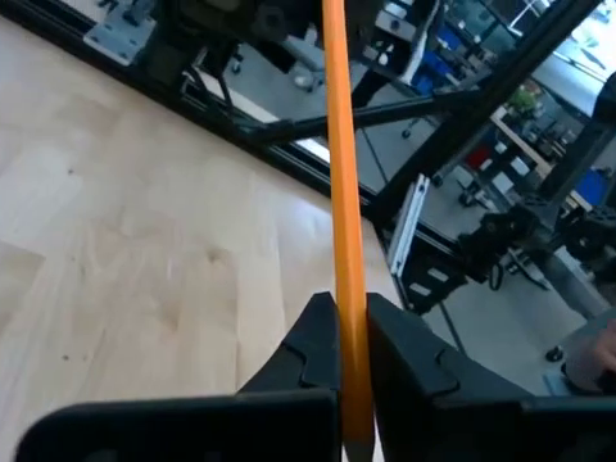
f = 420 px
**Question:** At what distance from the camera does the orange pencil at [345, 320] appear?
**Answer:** 9.1 cm

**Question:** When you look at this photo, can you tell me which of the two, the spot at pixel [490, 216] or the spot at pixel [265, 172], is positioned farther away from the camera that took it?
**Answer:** the spot at pixel [490, 216]

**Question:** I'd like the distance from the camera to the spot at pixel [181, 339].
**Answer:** 27.9 cm

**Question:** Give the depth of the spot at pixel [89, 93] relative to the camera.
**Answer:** 41.2 cm

